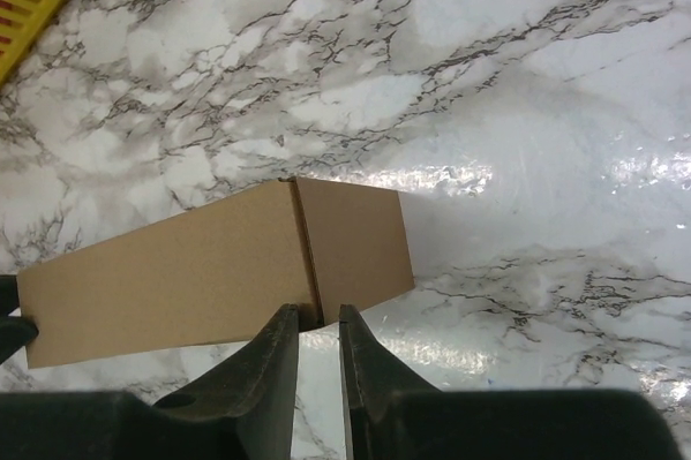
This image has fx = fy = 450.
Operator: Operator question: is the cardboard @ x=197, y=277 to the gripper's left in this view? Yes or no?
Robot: Yes
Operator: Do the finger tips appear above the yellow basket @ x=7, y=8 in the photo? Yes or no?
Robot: No.
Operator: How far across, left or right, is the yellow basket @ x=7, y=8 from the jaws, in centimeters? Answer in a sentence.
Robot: The left/right gap between the gripper fingers and the yellow basket @ x=7, y=8 measures 22.8 cm left.
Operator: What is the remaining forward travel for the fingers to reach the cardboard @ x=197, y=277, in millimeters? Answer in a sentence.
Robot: Moving straight along its axis, the tool tip reaches the level of the cardboard @ x=197, y=277 after 22 mm.
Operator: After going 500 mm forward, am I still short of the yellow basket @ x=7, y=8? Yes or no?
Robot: No
